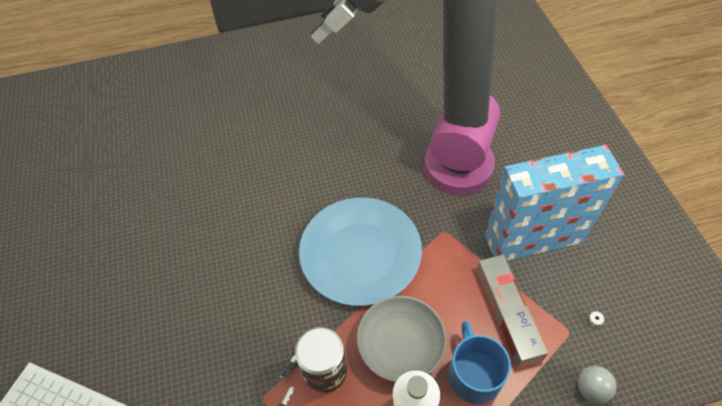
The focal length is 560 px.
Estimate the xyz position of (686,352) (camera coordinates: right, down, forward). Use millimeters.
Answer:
(548, 251, 947)

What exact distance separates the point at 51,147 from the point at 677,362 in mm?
1309

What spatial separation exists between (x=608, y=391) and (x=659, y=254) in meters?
0.317

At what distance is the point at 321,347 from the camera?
86.0 centimetres

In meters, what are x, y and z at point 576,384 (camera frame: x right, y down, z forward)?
(0.354, 0.298, 0.924)

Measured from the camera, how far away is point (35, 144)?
1.252m

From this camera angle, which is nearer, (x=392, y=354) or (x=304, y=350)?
(x=304, y=350)

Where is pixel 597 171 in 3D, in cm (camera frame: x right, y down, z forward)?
(37.3, -4.9, 89.0)

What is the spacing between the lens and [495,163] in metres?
1.178

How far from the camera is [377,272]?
1044mm

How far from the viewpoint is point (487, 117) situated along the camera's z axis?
3.344ft

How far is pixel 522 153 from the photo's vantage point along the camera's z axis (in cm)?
119.1

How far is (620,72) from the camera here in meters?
2.227

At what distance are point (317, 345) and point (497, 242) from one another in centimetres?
37.9

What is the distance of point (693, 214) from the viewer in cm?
185.7

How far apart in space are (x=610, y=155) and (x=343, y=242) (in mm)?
493

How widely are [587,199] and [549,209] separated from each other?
6.5 centimetres

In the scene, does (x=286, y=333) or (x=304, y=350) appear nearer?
(x=304, y=350)

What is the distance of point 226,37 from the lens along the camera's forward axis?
1428 mm

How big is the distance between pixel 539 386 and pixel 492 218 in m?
0.293
